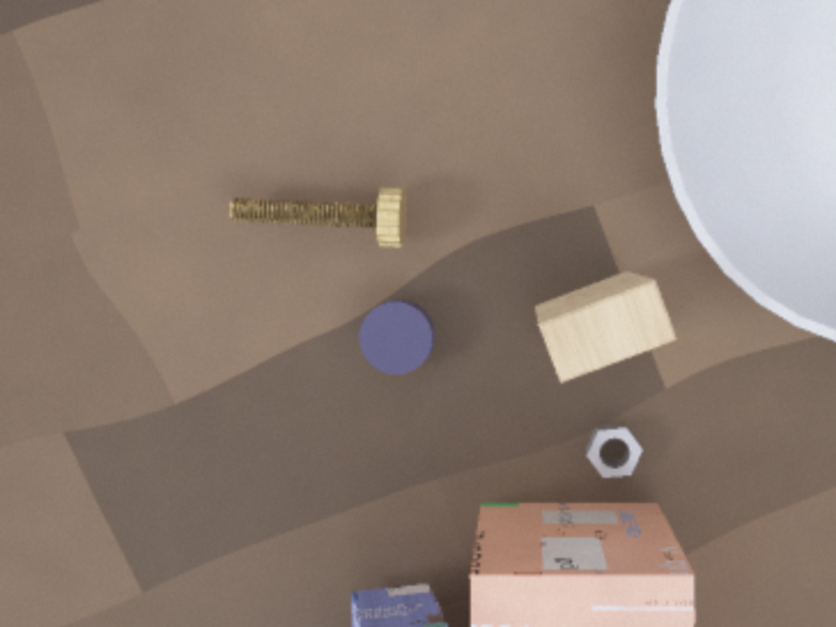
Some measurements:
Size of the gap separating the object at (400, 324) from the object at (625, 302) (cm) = 3 centimetres
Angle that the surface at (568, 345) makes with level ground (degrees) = 0 deg
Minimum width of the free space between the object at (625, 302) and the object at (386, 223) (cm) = 5 centimetres
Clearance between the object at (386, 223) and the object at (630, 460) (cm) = 9 centimetres
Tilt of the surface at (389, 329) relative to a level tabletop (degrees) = 0 deg
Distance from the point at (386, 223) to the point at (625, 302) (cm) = 9 centimetres
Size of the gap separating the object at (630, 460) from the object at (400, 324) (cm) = 6 centimetres
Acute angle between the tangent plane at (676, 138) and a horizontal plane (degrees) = 58 deg
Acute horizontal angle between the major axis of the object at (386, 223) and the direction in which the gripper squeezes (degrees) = 3 deg
